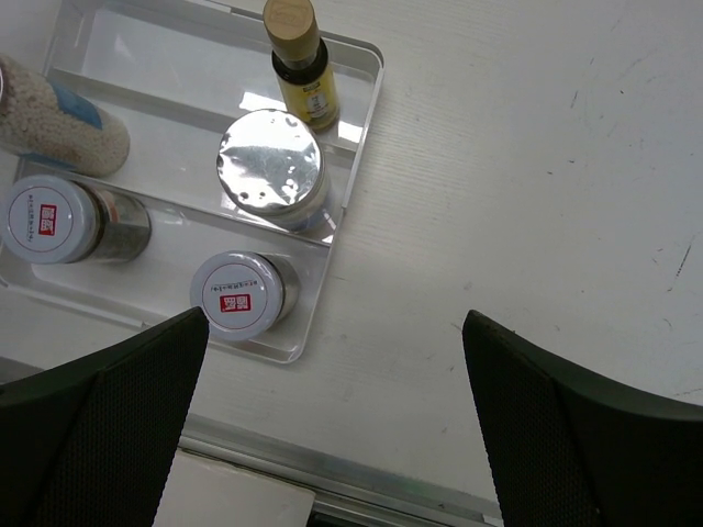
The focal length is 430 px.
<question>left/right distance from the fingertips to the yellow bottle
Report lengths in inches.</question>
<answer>left by 1.0</answer>
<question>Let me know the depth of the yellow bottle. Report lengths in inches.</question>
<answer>10.0</answer>
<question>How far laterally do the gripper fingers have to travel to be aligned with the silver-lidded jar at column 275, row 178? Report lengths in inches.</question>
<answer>left by 1.4</answer>
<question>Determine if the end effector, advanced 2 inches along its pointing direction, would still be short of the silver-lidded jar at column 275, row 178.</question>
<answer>yes</answer>
